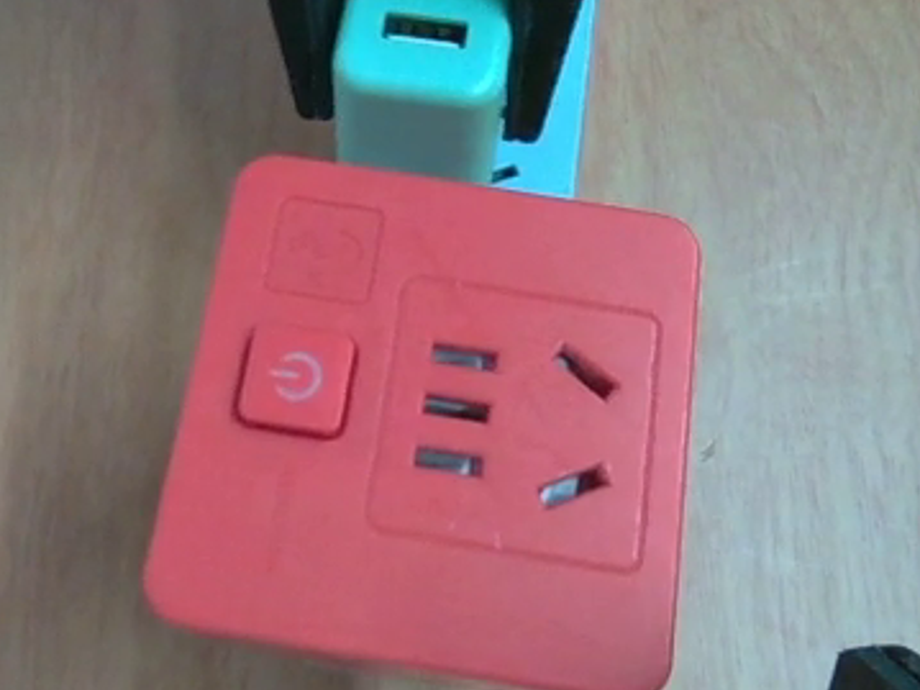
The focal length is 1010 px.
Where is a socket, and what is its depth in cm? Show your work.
Position in the image: (429, 460)
Edges: (188, 388), (686, 469)
Size in pixels = √((686 − 188)² + (469 − 388)²) = 505 px
True size ≈ 5.8 cm
Distance from the camera = focal length × true size ÷ size in pixels = 1010 × 5.8 ÷ 505 = 11.6 cm
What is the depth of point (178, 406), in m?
0.206
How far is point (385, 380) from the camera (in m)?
0.117
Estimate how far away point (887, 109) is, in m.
0.229
